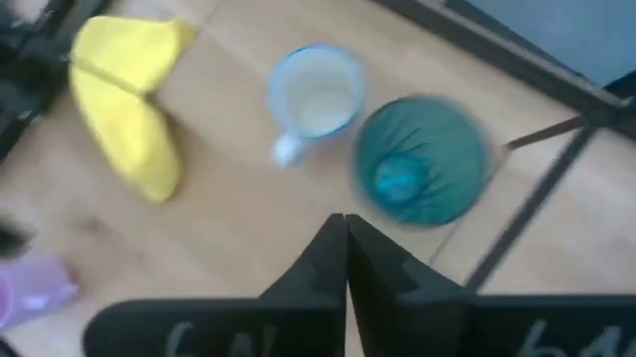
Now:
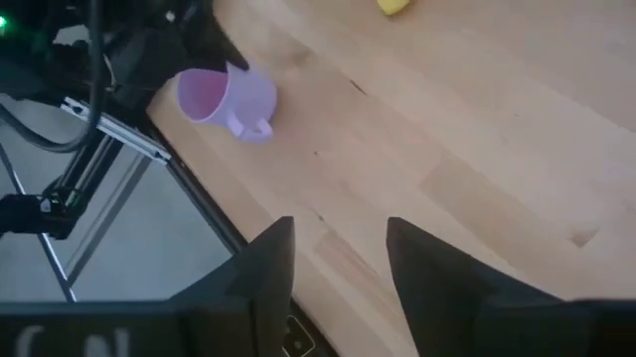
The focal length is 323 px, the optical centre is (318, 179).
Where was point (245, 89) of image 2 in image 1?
[27, 279]
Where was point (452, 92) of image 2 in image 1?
[204, 266]
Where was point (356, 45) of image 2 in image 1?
[135, 220]
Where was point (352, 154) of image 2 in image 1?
hidden
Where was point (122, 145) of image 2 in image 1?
out of view
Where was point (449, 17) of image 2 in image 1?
[200, 207]
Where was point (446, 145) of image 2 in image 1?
hidden
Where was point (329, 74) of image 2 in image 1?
[116, 243]
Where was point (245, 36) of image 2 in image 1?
[38, 198]
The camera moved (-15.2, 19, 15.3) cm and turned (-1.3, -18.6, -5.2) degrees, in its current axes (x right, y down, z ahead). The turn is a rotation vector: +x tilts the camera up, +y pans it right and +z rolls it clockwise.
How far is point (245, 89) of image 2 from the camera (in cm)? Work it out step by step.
In image 1: (27, 279)
Lens distortion: small
Corrected for the turn = (27, 279) rotated by (1.3, 18.6, 5.2) degrees = (173, 235)
Parallax in y = 235 - 89 = 146 px
Pixels from centre = 235 - 179 = 56 px
Depth = (focal length × move down - pixels from centre × move ahead) / parallax = (323 × 19 - 56 × 15.3) / 146 = (6137 - 856.8) / 146 = 5280.2 / 146 = 36.2 cm
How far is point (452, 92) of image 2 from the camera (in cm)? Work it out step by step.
In image 1: (204, 266)
Lens distortion: small
Corrected for the turn = (204, 266) rotated by (1.3, 18.6, 5.2) degrees = (307, 248)
Parallax in y = 248 - 92 = 156 px
Pixels from centre = 248 - 179 = 69 px
Depth = (focal length × move down - pixels from centre × move ahead) / parallax = (323 × 19 - 69 × 15.3) / 156 = (6137 - 1055.7) / 156 = 5081.3 / 156 = 32.6 cm
